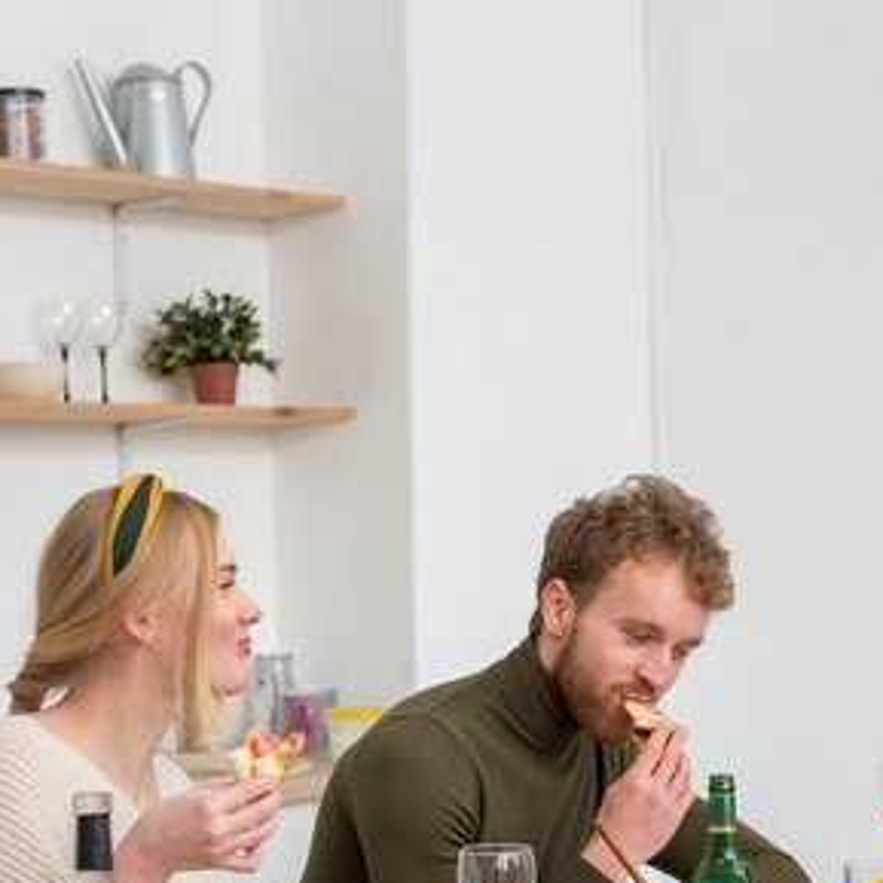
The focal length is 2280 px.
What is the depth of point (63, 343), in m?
4.703
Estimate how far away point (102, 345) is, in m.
4.764
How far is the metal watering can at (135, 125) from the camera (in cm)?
490.2
